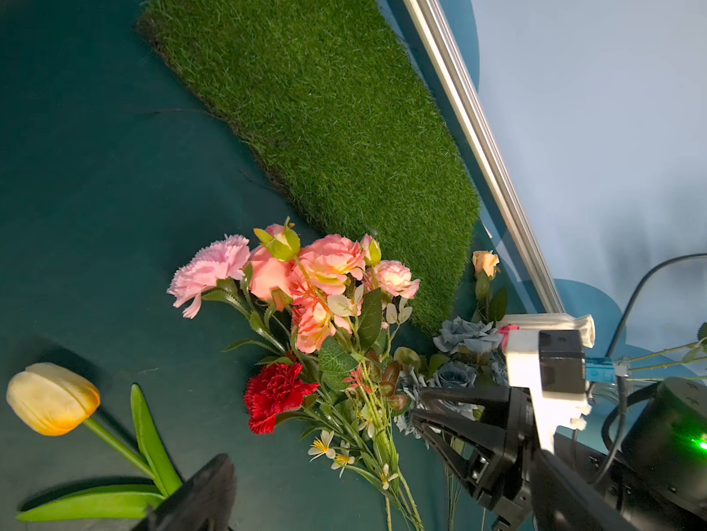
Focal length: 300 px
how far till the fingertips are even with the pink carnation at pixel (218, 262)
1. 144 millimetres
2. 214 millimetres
1.
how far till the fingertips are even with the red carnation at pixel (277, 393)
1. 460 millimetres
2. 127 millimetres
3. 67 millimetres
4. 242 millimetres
2.
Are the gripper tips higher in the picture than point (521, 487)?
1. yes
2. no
1.
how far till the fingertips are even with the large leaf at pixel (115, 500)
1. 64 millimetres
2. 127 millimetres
1.
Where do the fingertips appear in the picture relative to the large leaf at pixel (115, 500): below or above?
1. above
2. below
1.
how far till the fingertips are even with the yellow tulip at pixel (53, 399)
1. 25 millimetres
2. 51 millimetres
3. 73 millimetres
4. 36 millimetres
3.
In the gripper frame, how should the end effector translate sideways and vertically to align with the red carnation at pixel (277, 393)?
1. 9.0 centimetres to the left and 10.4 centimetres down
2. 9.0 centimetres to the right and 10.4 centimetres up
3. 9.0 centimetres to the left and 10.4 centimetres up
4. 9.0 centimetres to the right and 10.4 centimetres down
1.
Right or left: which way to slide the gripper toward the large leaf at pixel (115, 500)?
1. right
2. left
2.
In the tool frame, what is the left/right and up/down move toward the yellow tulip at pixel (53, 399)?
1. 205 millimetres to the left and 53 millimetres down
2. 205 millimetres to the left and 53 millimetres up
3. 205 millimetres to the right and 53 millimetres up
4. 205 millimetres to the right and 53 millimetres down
1.
